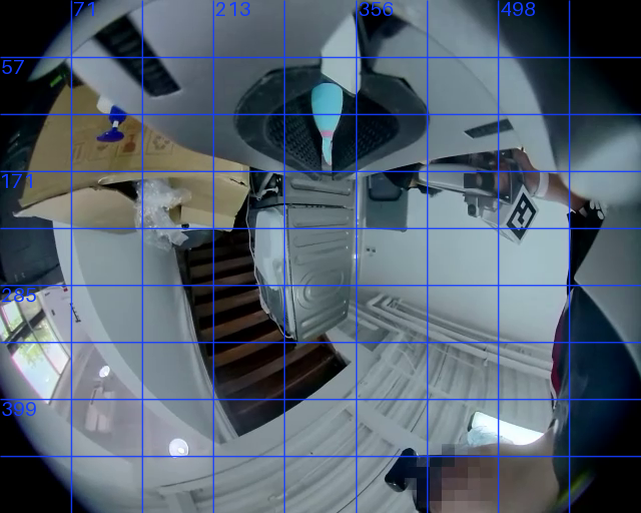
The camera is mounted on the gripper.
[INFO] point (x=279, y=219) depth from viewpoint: 26.8in
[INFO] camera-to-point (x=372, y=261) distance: 96.8in
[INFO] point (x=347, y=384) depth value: 44.6in
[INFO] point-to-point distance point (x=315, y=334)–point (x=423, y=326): 63.3in
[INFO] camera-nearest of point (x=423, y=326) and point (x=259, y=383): point (x=259, y=383)
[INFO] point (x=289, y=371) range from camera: 50.6in
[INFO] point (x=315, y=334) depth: 36.7in
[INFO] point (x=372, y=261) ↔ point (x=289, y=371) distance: 77.5in
